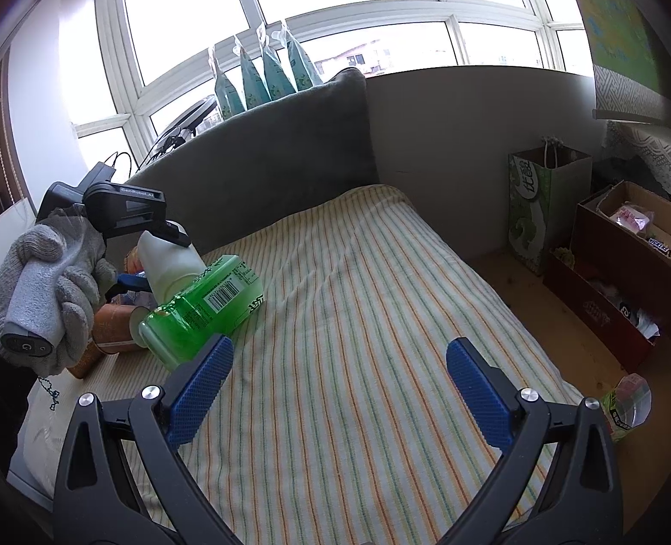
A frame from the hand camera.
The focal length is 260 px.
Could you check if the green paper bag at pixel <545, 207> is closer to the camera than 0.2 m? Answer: No
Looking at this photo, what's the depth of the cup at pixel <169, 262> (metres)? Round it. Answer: 0.23 m
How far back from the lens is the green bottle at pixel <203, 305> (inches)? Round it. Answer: 8 in
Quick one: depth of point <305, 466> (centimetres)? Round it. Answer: 12 cm
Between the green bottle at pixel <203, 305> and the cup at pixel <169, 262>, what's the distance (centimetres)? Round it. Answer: 8 cm
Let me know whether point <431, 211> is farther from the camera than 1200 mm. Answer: No
